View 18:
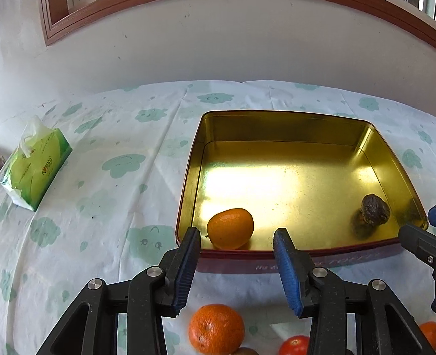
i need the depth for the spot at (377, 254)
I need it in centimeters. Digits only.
13.4

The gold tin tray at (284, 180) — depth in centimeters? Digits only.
22.9

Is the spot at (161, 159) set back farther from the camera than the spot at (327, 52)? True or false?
False.

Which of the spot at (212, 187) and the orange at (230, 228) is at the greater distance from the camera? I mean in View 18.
spot at (212, 187)

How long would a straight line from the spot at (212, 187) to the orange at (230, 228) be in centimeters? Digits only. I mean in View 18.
7.6

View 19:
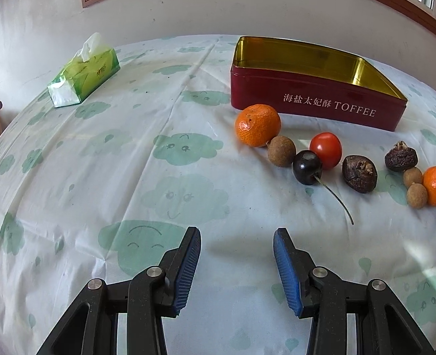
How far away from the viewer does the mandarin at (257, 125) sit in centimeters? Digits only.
16.2

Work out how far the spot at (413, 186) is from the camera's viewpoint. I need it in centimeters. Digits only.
12.4

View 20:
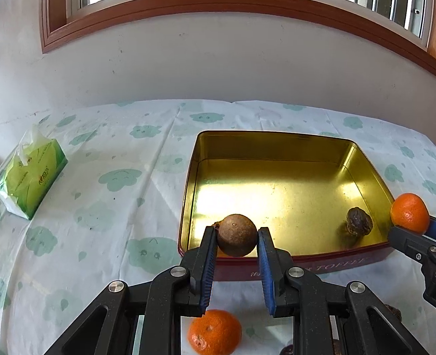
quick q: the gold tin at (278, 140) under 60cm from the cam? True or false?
True.

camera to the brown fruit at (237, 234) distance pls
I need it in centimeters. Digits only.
10.8

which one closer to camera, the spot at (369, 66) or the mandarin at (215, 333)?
mandarin at (215, 333)

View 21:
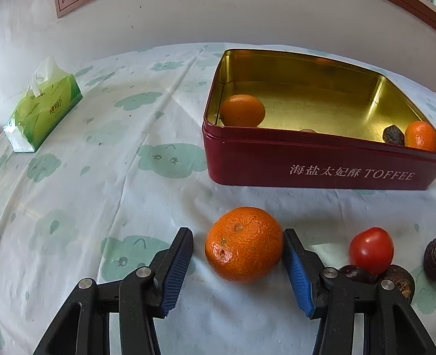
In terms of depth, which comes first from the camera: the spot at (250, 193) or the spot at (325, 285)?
spot at (325, 285)

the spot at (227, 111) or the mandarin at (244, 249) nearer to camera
mandarin at (244, 249)

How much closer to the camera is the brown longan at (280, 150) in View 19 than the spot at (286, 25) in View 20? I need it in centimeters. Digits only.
25.8

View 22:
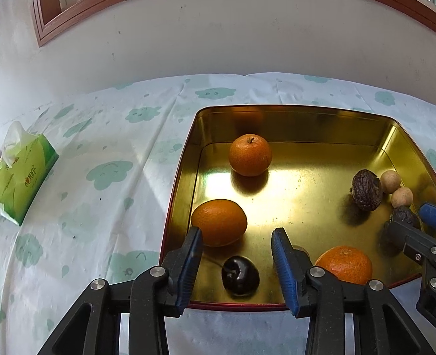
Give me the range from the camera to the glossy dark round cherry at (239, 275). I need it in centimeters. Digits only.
12.1

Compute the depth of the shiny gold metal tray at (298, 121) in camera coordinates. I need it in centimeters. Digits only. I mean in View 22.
20.2

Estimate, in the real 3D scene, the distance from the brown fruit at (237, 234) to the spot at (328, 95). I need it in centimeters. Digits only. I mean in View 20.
60.1

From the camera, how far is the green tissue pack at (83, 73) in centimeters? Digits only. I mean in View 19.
26.8

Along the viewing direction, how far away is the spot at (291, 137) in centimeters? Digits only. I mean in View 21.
11.3

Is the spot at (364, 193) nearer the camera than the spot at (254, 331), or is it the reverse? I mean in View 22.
spot at (254, 331)

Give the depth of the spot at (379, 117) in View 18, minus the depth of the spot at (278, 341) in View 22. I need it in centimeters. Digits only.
21.9

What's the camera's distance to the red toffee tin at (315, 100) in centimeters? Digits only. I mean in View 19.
19.8

